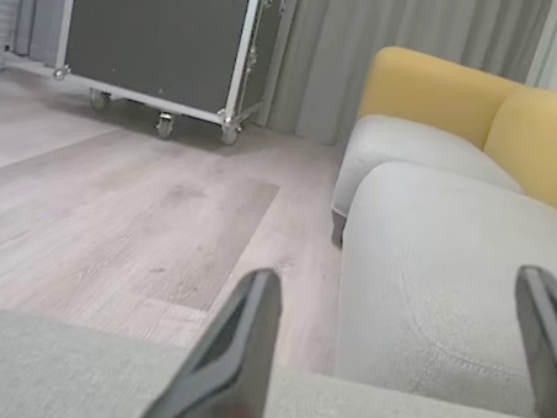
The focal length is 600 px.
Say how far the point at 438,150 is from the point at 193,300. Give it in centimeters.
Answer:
Approx. 110 cm.
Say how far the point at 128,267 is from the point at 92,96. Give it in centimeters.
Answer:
Approx. 177 cm.
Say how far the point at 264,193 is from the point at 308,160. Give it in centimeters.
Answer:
Approx. 84 cm.
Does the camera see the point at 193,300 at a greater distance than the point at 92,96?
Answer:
No.
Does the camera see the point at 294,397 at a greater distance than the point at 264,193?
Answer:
No.
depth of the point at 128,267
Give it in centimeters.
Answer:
Approx. 140 cm.
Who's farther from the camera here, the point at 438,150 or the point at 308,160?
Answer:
The point at 308,160.
